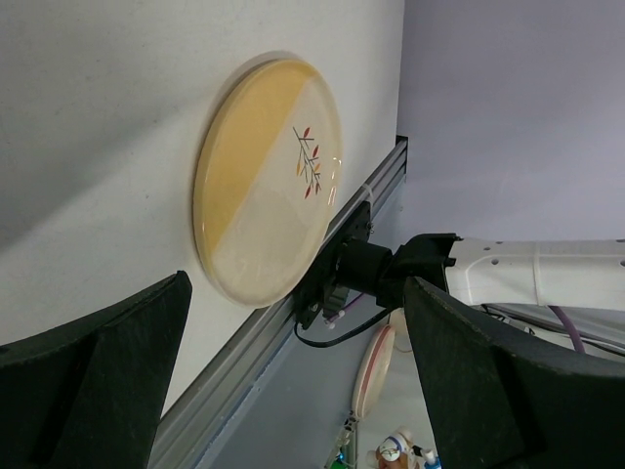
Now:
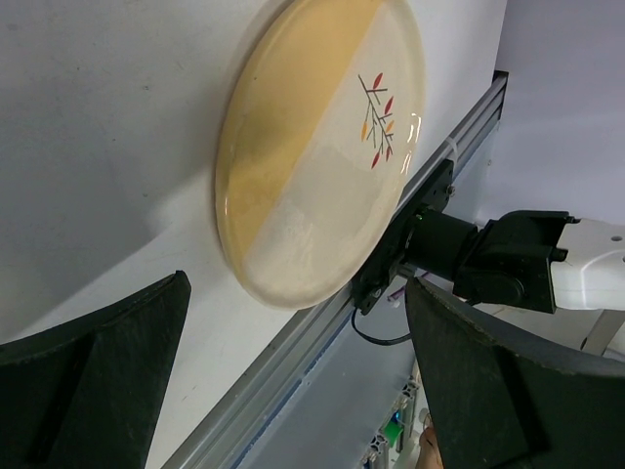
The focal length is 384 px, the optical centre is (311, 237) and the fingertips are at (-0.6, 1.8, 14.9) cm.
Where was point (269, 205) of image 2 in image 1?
[230, 218]
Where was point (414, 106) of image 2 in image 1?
[335, 152]
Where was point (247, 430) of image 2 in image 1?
[207, 428]
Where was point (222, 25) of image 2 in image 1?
[193, 99]
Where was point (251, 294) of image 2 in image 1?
[216, 289]
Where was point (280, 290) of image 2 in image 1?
[238, 291]
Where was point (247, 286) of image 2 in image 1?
[213, 282]
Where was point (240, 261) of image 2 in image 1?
[209, 260]
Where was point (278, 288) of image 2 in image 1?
[236, 289]
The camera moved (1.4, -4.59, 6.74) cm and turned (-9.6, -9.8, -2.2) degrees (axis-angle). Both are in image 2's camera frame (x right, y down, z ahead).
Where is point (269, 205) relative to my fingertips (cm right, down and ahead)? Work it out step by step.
Same point in image 1: (230, 218)
Lens distortion: small
Without the rotation = (230, 218) rotated by (9.6, 9.8, 2.2) degrees = (298, 151)
Disparity in y = 151 − 205 = -54 px
Pixels from centre = 151 − 237 = -86 px
Depth = (focal length × move down − pixels from centre × move ahead) ÷ disparity = (384 × (-4.59) − (-86) × 6.74) ÷ (-54) = (-1762.56 − (-579.64)) ÷ (-54) = -1182.92 ÷ (-54) = 21.9 cm
Right of the camera = (x − centre x) × depth ÷ focal length = (269 − 311) × 21.9 ÷ 384 = -2.4 cm
Down from the camera = (y − centre y) × depth ÷ focal length = (205 − 237) × 21.9 ÷ 384 = -1.8 cm
From the fingertips = (right, down, depth) − fingertips = (-2.4, -1.8, 21.9) − (-0.6, 1.8, 14.9) = (-1.8, -3.6, 7.0) cm
Between the fingers? no
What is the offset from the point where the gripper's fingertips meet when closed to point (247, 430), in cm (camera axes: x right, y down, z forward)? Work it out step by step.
Same point in image 1: (207, 428)
Lens distortion: small
Without the rotation = (207, 428) rotated by (9.6, 9.8, 2.2) degrees = (274, 346)
Disparity in y = 346 − 430 = -84 px
Pixels from centre = 346 − 237 = 109 px
Depth = (focal length × move down − pixels from centre × move ahead) ÷ disparity = (384 × (-4.59) − 109 × 6.74) ÷ (-84) = (-1762.56 − 734.66) ÷ (-84) = -2497.22 ÷ (-84) = 29.7 cm
Right of the camera ≈ -5.0 cm
Down from the camera ≈ 15.1 cm
From the fingertips = (right, down, depth) − fingertips = (-5.0, 15.1, 29.7) − (-0.6, 1.8, 14.9) = (-4.4, 13.3, 14.8) cm
Between the fingers? no
